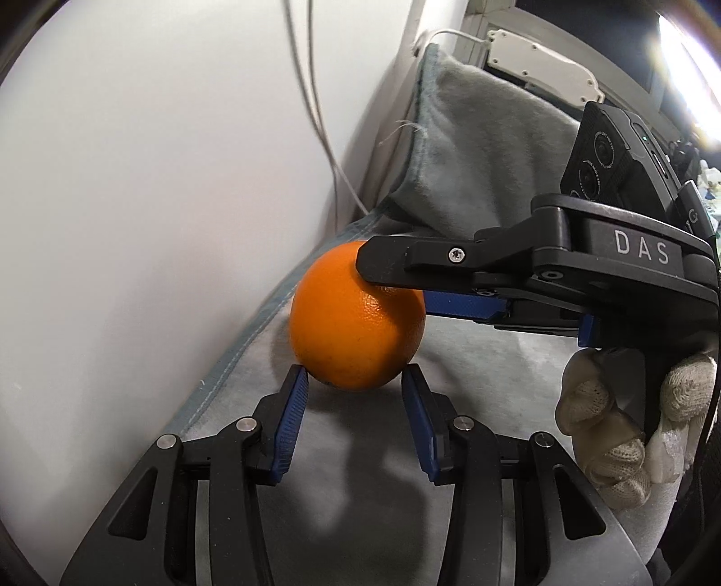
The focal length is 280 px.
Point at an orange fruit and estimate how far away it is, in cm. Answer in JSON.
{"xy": [356, 332], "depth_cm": 10.5}
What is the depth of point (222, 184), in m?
0.102
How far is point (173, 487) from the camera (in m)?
0.046
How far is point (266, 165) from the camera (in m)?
0.125
